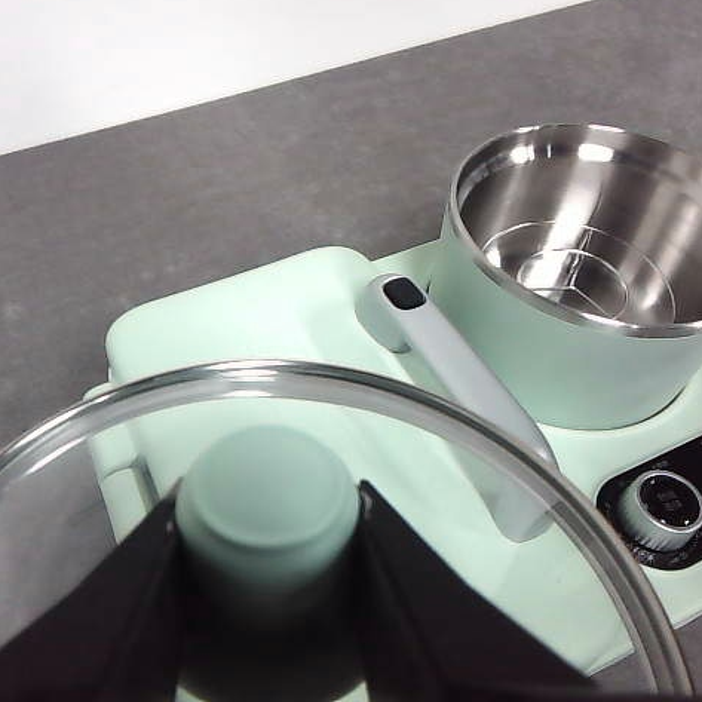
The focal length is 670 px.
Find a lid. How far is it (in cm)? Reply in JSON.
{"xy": [48, 508], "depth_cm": 16.1}
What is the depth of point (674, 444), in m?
0.356
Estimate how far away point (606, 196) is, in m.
0.393
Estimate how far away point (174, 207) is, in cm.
57.1
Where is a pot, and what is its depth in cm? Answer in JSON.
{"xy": [582, 272], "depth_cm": 40.5}
